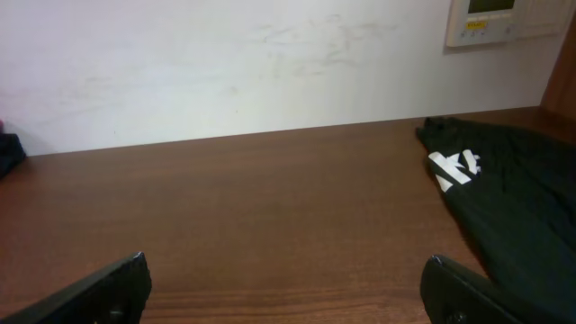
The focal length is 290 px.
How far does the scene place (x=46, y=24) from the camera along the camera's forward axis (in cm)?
51.2

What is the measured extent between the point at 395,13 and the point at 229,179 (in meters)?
0.424

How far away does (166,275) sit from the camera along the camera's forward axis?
31.2 centimetres

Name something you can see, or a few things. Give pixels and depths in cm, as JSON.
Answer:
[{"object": "wall panel", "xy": [499, 18], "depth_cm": 53.8}]

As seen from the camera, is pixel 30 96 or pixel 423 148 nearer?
pixel 423 148

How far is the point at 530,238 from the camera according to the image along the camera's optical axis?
0.309 m

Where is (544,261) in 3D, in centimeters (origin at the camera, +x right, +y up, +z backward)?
(25.3, -9.8, -28.3)

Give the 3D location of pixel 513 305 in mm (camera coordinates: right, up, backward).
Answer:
(48, -31, -61)

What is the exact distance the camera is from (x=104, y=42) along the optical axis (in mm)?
530

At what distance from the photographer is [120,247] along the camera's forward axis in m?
0.357

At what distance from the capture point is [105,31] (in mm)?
521

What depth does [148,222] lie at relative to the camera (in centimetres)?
39.4

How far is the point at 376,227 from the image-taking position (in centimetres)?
34.8

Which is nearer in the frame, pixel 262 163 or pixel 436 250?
pixel 436 250

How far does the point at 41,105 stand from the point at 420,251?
720mm

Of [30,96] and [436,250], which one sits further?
[30,96]

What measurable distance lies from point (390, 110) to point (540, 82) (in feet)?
1.034

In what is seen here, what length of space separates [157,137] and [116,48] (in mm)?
185
